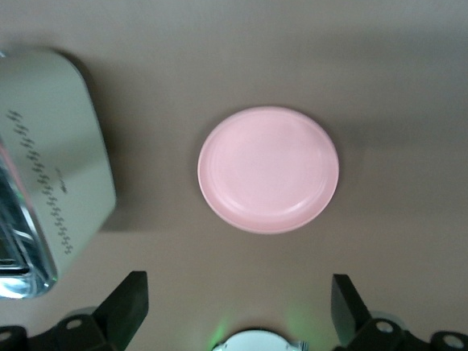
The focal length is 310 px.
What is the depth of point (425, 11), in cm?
36.4
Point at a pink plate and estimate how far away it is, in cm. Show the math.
Pixel: (267, 172)
Edges: (198, 169), (338, 169)
Span in the image = 338 - 198 = 140 px
True span ≈ 20.0 cm
Distance from the camera = focal length · true span / span in the image = 310 · 20.0 / 140 = 44.3 cm
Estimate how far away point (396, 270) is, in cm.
54.5
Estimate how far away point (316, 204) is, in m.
0.469
